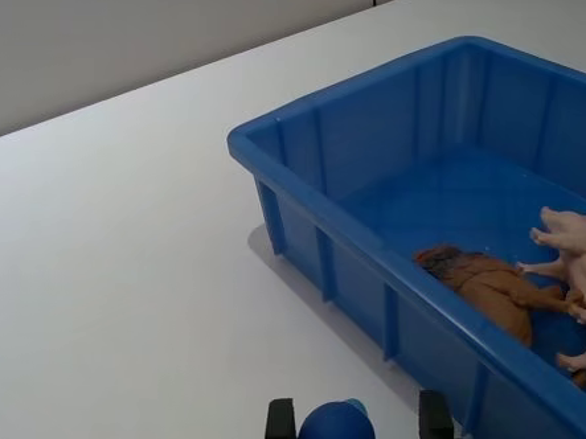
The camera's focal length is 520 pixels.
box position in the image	(302,184)
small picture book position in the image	no small picture book in this image
